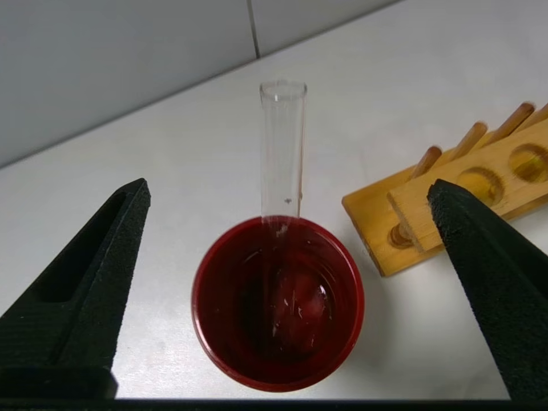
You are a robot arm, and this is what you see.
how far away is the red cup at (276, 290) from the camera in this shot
257 mm
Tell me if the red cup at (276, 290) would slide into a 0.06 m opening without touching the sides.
Nope
